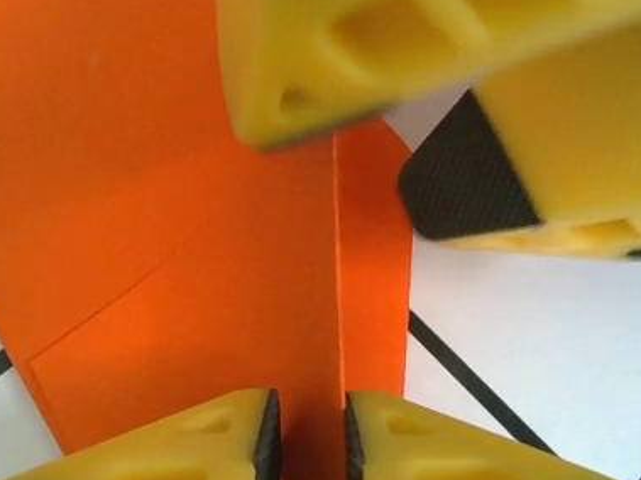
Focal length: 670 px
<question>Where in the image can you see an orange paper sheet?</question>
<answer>(x=120, y=158)</answer>
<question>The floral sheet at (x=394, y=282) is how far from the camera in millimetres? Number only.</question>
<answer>Not in frame.</answer>
